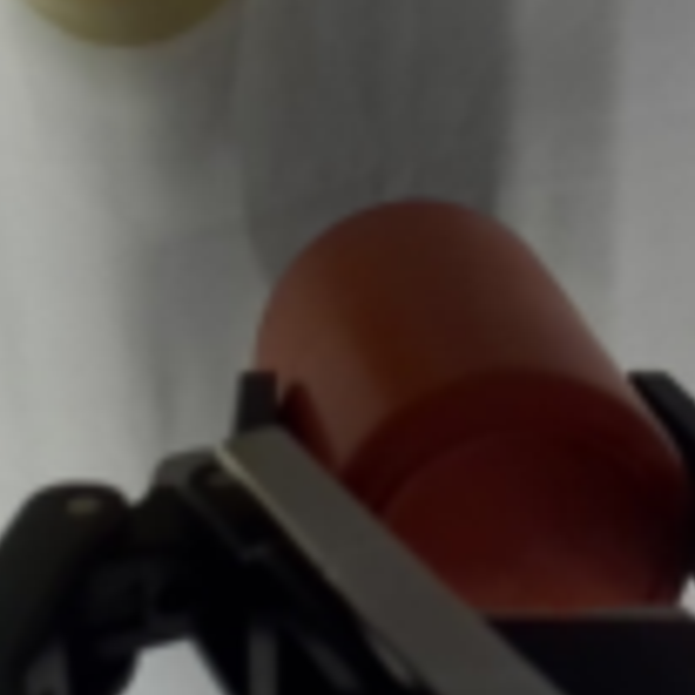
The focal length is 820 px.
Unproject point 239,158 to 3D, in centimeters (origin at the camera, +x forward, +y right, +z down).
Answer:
(24.1, -3.3, -5.7)

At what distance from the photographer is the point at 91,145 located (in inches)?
9.26

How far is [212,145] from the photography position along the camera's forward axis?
239 mm

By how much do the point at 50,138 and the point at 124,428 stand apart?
0.314ft

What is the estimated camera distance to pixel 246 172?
0.795ft

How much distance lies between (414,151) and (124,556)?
0.17 meters

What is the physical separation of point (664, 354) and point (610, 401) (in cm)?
17.2

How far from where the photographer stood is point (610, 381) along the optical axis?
4.78 inches

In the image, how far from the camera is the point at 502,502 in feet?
0.38

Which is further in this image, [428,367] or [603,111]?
[603,111]

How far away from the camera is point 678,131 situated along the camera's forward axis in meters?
0.25

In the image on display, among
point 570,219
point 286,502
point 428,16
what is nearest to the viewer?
point 286,502

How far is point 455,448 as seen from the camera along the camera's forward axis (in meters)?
0.11

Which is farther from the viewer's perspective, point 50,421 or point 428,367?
point 50,421

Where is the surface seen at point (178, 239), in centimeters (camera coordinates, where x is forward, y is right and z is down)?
(24.7, -5.2, -3.3)

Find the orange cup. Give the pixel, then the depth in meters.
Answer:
[475,421], 0.114 meters

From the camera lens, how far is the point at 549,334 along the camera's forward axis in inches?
4.96
